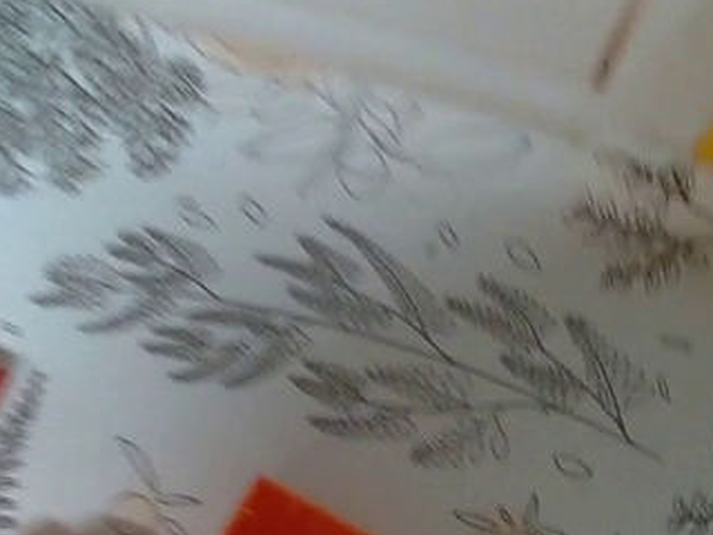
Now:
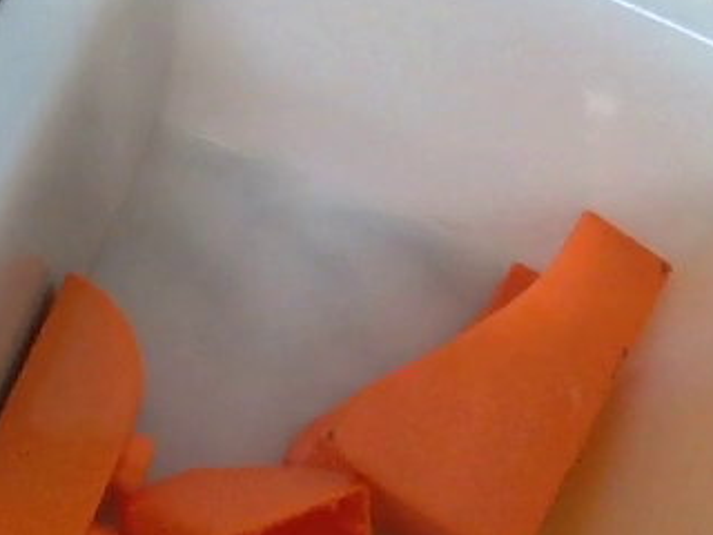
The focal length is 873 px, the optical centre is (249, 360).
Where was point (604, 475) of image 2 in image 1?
out of view
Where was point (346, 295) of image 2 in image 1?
out of view
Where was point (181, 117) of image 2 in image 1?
out of view
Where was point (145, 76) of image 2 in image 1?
out of view
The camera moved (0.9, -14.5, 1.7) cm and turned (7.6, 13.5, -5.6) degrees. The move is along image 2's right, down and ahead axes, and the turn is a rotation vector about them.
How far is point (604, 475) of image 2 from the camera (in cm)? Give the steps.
Same point in image 1: out of view, so can't triangulate
Depth by eye: about 14.9 cm
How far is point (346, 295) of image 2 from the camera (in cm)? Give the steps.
Same point in image 1: out of view, so can't triangulate
Depth by eye: about 18.0 cm
